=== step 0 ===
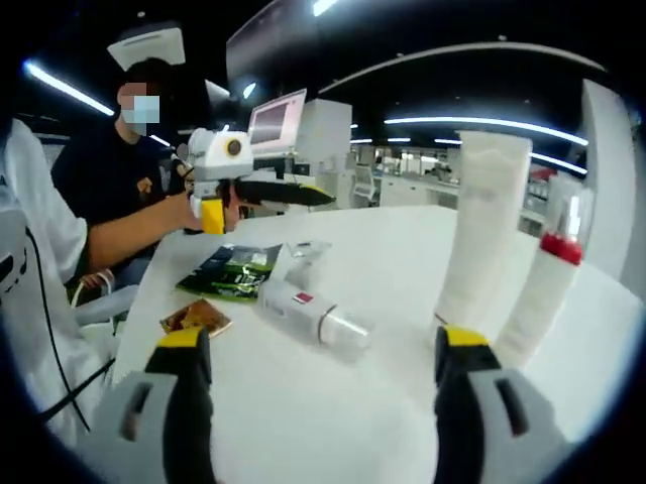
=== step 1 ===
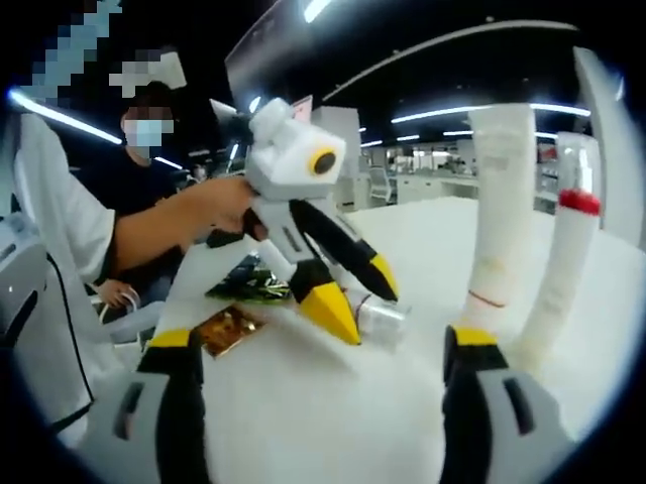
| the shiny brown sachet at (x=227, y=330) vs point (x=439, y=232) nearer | shiny brown sachet at (x=227, y=330) |
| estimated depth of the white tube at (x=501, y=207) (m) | 0.11 |
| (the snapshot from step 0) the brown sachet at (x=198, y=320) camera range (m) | 0.18 |
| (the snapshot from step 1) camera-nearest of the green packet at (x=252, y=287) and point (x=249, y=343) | point (x=249, y=343) |
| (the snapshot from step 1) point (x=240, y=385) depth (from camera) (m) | 0.12 |
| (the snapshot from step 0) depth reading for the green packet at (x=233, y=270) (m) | 0.28 |
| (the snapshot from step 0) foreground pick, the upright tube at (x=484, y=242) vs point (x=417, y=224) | upright tube at (x=484, y=242) |
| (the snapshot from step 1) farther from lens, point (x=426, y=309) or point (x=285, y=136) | point (x=426, y=309) |
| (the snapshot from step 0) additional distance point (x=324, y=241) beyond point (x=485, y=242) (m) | 0.30 |
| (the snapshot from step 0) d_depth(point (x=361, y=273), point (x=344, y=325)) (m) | 0.14 |
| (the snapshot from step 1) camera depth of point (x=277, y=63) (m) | 0.59 |
